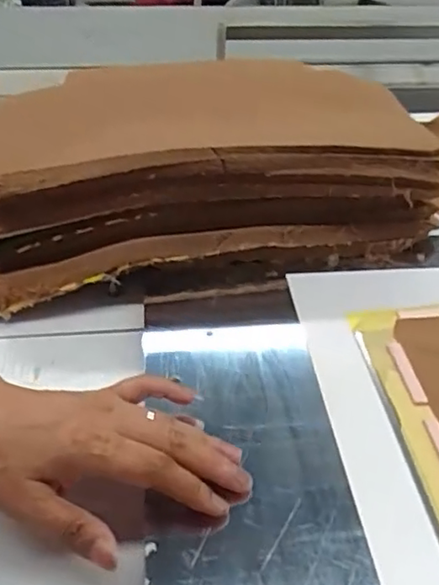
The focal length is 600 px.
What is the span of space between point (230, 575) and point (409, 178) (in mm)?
348

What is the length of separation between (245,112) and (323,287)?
202 millimetres

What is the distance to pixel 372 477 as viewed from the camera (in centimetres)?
37.2

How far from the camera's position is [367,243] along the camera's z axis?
54.4 centimetres

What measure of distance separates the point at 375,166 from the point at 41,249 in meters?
0.291

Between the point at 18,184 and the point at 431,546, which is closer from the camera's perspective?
the point at 431,546

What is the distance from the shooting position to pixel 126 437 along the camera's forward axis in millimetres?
344

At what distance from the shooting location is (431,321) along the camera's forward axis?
1.575ft

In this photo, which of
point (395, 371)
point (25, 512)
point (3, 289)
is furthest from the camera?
point (3, 289)

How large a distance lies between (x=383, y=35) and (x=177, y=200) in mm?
716

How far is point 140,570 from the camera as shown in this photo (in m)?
0.346

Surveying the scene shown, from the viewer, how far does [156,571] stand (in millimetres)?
327

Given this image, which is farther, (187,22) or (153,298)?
(187,22)

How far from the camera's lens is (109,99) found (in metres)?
0.628

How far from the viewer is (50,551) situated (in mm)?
353

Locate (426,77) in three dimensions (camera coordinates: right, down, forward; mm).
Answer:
(381, -397, 1093)

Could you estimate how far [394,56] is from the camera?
107.2 cm

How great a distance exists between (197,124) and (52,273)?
0.216m

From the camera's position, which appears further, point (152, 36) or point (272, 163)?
point (152, 36)

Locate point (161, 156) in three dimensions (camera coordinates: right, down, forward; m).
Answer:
(-0.047, -0.110, 0.482)

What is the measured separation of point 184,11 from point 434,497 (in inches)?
46.27

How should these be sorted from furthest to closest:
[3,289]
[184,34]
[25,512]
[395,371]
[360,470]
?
1. [184,34]
2. [3,289]
3. [395,371]
4. [360,470]
5. [25,512]

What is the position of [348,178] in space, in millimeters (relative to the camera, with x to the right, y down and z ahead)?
(111, -98, 512)
